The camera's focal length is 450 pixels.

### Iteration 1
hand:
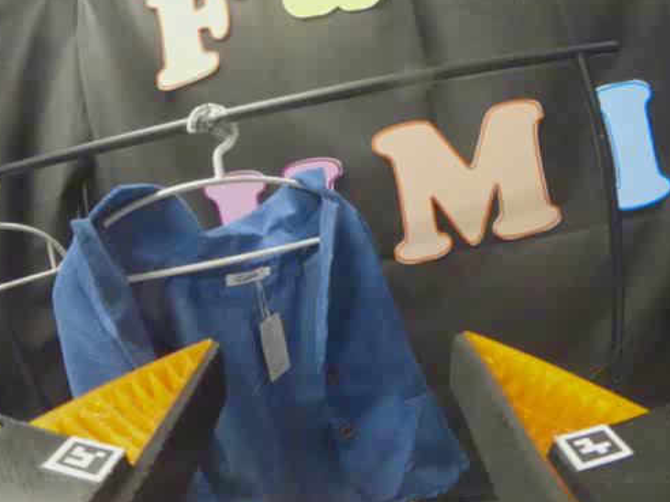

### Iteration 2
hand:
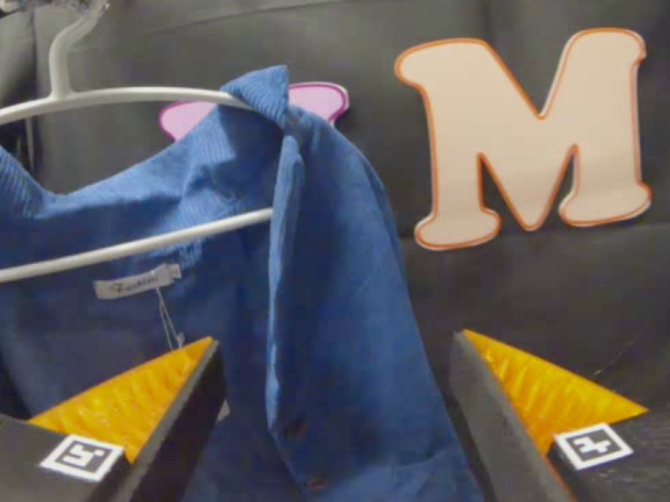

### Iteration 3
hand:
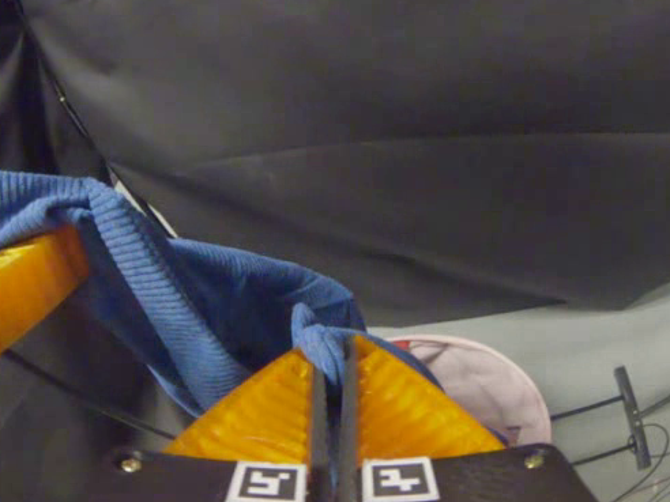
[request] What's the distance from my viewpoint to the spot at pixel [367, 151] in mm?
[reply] About 605 mm
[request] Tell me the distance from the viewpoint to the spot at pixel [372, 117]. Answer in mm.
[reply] About 554 mm
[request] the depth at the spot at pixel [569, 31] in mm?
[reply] About 382 mm
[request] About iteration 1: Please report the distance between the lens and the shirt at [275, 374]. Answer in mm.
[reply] About 561 mm
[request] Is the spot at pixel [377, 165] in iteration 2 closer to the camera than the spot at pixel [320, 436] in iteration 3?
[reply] No
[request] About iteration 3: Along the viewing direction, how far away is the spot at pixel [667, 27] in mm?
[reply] About 331 mm
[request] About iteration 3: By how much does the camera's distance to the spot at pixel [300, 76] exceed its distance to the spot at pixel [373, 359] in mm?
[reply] About 392 mm
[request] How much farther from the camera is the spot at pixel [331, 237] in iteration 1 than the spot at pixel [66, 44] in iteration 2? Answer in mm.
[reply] 349 mm
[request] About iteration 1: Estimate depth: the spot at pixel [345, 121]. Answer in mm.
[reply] About 850 mm
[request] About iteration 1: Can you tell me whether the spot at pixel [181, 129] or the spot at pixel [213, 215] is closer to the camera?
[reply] The spot at pixel [181, 129]
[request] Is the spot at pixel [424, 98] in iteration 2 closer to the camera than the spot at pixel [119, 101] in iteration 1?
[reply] Yes
